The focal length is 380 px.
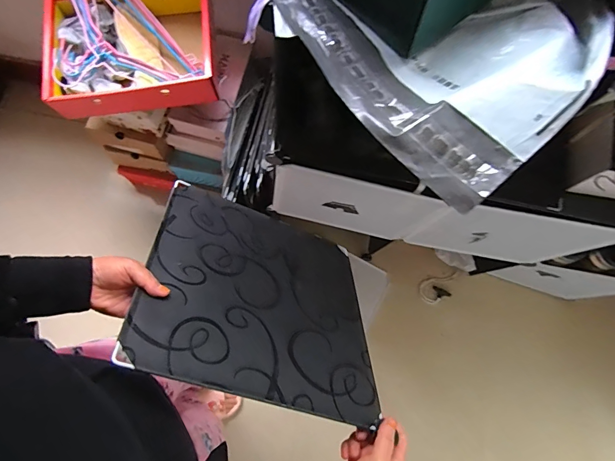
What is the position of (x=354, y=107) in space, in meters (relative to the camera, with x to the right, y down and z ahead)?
(0.039, -0.103, 0.328)

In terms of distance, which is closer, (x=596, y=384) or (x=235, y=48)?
(x=235, y=48)

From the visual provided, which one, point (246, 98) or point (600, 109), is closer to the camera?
point (600, 109)

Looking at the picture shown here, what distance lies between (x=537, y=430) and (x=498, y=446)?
167 millimetres

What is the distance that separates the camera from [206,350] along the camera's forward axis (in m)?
0.442

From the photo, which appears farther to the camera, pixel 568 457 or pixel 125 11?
pixel 568 457

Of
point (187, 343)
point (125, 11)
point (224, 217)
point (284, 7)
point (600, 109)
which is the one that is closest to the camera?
point (284, 7)

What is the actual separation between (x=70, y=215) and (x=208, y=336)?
1.470m

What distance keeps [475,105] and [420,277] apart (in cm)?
121.5

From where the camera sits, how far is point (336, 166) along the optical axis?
75.5cm

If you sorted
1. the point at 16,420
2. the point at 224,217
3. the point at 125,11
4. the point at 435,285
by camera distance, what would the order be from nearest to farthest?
the point at 16,420
the point at 224,217
the point at 125,11
the point at 435,285

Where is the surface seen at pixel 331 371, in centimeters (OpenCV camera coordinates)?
(3.1, 19.0, 52.3)

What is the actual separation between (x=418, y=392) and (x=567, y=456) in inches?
21.60

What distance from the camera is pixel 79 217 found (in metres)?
1.599

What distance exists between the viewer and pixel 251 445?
124.8cm

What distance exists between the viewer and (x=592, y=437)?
5.039ft

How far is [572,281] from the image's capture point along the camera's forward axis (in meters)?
1.297

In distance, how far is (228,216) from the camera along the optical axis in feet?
2.120

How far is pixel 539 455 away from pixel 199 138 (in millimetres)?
1666

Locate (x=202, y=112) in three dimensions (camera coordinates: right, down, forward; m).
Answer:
(-0.291, -0.325, 1.032)

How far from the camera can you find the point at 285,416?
1281mm

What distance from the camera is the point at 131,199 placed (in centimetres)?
160.5

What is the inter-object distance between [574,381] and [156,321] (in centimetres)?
171.7
